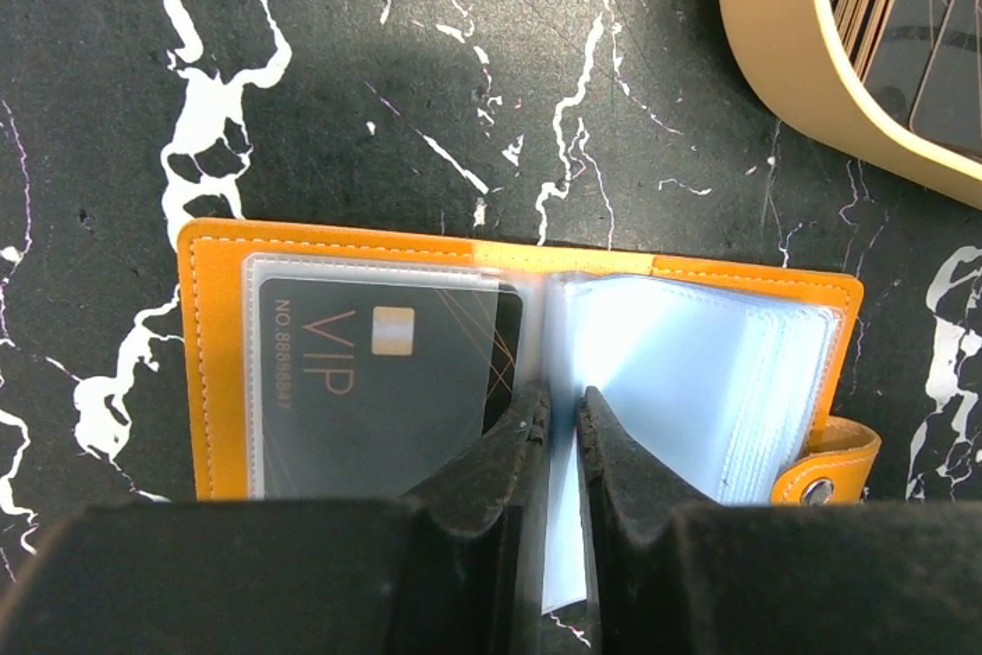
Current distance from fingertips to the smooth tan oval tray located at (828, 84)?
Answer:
8.9 cm
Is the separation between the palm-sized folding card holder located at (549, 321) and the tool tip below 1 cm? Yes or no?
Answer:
no
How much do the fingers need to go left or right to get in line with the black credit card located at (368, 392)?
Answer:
4.2 cm to the left
